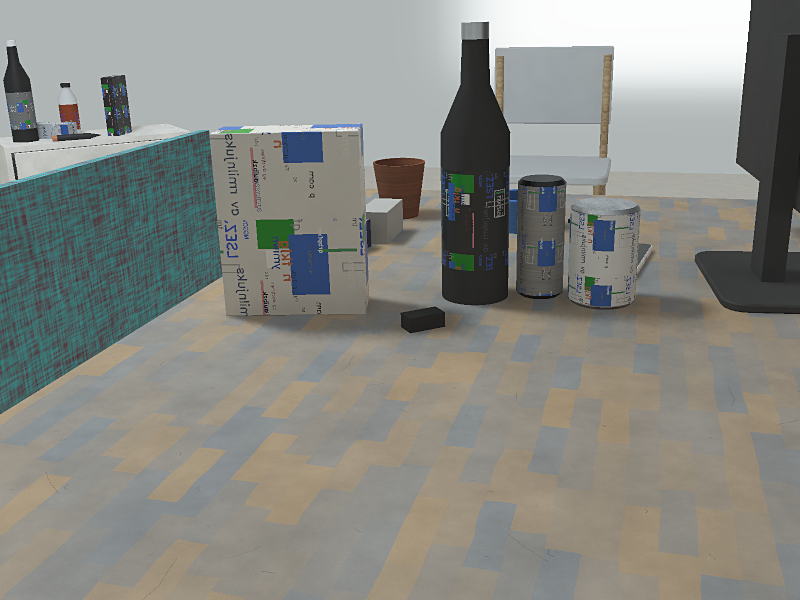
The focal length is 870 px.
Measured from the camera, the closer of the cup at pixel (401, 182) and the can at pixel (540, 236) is the can.
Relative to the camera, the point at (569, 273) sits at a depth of 38.1in.
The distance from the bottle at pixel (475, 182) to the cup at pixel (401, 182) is 17.3in.
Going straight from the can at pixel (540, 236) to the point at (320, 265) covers 9.6in.
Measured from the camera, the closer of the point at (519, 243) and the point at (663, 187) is the point at (519, 243).
